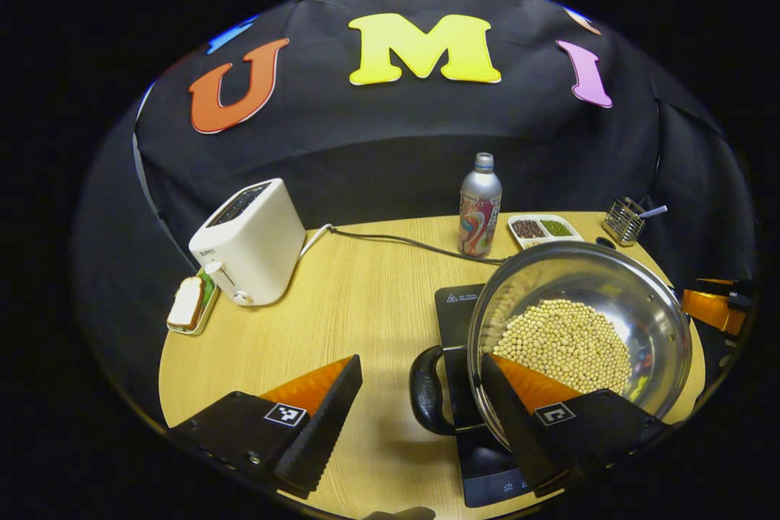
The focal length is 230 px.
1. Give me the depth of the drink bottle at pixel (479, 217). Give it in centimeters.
about 31.9 centimeters
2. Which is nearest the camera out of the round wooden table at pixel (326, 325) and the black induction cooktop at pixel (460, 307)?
the black induction cooktop
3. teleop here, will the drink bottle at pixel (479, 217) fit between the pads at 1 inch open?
nope
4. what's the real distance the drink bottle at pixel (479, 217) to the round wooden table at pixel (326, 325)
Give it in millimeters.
about 281 millimeters
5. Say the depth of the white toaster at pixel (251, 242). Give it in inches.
about 10.0 inches
